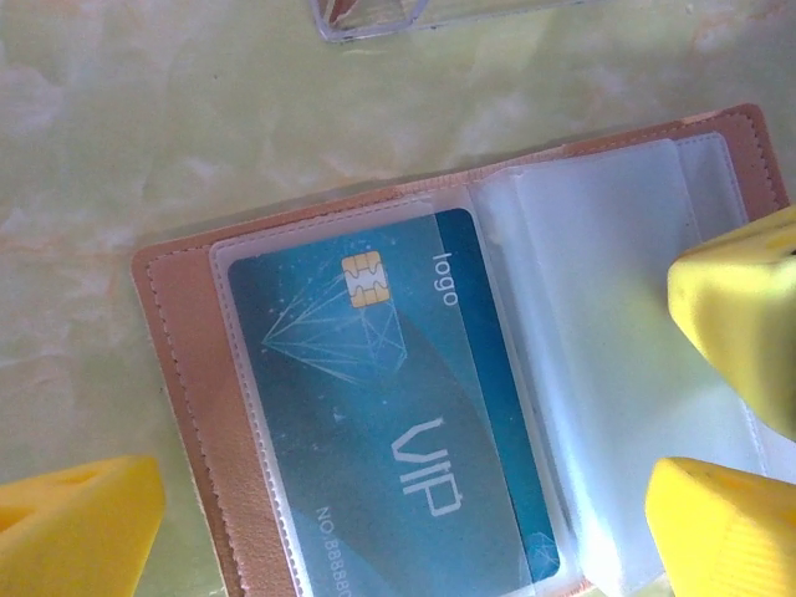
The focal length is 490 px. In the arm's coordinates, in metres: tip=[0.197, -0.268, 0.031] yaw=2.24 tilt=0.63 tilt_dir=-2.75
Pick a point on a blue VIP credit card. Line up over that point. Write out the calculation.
Blue VIP credit card: pixel (386, 423)
Spot straight below the gripper: (394, 440)
Error right in the image: about -0.002 m
Error up in the image: about 0.004 m
Image right, in the arm's axes = (cos(yaw), sin(yaw)) = (cos(2.24), sin(2.24)) = (-0.620, 0.784)
Image up, in the arm's axes = (-sin(yaw), cos(yaw)) = (-0.784, -0.620)
Move = error right * image right + error up * image up = -0.002 * (-0.620, 0.784) + 0.004 * (-0.784, -0.620) = (-0.002, -0.004) m
New position = tip + move = (0.197, -0.268) + (-0.002, -0.004) = (0.195, -0.272) m
Length of the move = sqrt((-0.002)^2 + (-0.004)^2) = 0.004 m
Lined up already (within 0.02 m)? 0.004 < 0.02, so yes
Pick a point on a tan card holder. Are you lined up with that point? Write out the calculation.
Tan card holder: pixel (185, 373)
Spot straight below the gripper: (394, 440)
Error right in the image: about -0.044 m
Error up in the image: about 0.015 m
Image right, in the arm's axes = (cos(yaw), sin(yaw)) = (cos(2.24), sin(2.24)) = (-0.620, 0.784)
Image up, in the arm's axes = (-sin(yaw), cos(yaw)) = (-0.784, -0.620)
Move = error right * image right + error up * image up = -0.044 * (-0.620, 0.784) + 0.015 * (-0.784, -0.620) = (0.016, -0.044) m
New position = tip + move = (0.197, -0.268) + (0.016, -0.044) = (0.213, -0.312) m
Length of the move = sqrt(0.016^2 + (-0.044)^2) = 0.047 m
Lined up (within 0.02 m)? 0.047 >= 0.02, so no
